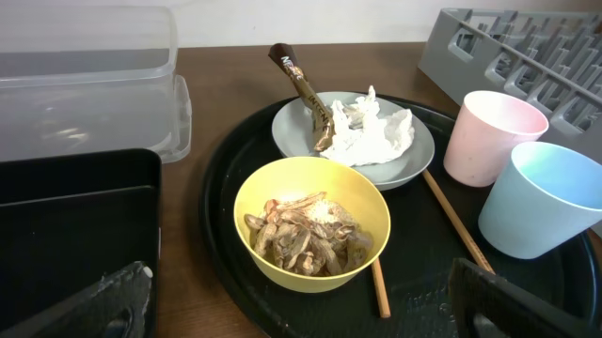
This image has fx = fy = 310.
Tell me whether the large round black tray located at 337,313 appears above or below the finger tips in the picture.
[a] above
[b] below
b
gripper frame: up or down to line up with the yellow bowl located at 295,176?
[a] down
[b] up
a
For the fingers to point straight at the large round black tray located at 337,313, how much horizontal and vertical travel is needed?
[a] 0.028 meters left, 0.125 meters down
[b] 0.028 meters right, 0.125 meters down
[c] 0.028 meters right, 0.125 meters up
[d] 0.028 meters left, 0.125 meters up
b
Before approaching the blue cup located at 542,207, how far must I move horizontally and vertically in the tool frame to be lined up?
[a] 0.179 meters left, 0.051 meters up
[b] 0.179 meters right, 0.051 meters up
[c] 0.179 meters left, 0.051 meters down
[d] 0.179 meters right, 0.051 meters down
d
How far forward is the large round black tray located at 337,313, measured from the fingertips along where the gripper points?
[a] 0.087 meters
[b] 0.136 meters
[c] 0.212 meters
a
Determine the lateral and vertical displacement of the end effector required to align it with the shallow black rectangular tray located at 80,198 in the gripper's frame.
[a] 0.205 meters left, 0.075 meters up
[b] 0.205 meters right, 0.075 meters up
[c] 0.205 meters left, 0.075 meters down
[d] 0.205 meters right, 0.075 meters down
c
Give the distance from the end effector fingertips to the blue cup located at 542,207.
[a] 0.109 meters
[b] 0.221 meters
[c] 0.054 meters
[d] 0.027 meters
b
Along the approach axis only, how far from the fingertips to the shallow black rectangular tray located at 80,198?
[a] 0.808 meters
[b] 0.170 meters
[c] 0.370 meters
b
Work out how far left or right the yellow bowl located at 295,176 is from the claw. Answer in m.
0.005 meters left
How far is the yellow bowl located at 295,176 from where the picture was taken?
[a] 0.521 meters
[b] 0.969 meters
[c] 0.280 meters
c
